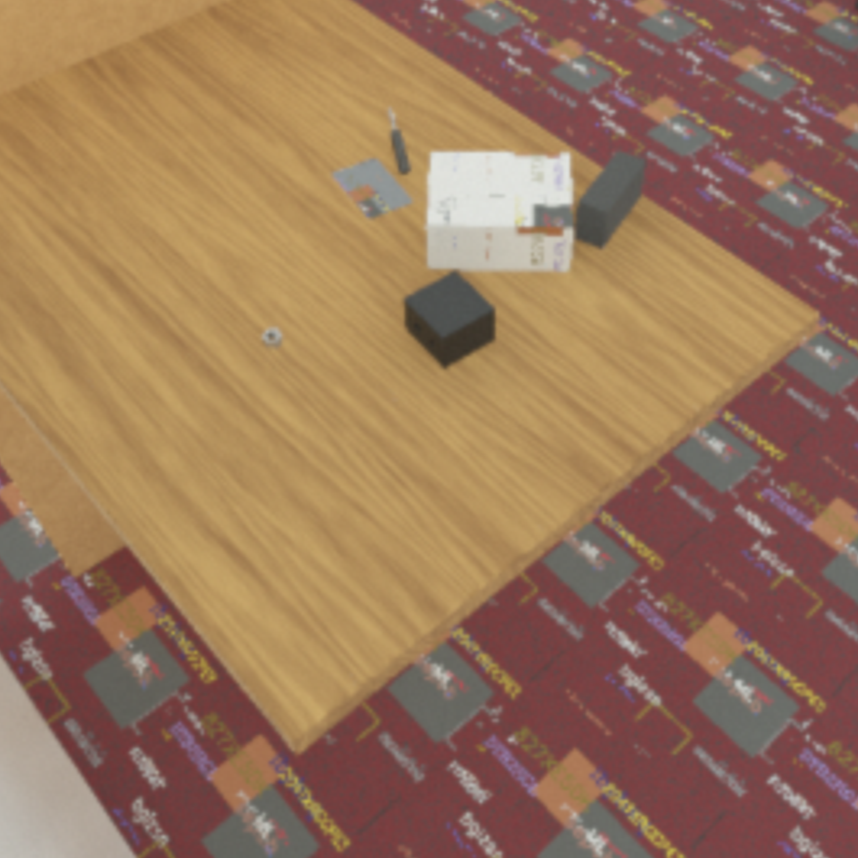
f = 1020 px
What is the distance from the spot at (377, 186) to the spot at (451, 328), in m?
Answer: 0.26 meters
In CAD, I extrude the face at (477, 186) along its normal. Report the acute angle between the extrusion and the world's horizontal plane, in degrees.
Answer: 90 deg
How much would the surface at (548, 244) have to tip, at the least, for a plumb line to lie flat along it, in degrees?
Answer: 1 deg
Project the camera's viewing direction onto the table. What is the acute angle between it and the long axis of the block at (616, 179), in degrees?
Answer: 34 deg
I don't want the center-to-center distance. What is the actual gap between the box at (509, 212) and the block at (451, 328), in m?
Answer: 0.05 meters
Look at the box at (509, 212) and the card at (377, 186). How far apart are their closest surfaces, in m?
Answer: 0.02 meters
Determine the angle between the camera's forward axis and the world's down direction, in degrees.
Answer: 37 deg
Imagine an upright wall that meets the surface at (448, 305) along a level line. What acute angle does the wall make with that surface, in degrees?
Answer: 90 deg
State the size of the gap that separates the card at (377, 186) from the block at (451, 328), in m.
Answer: 0.15 meters
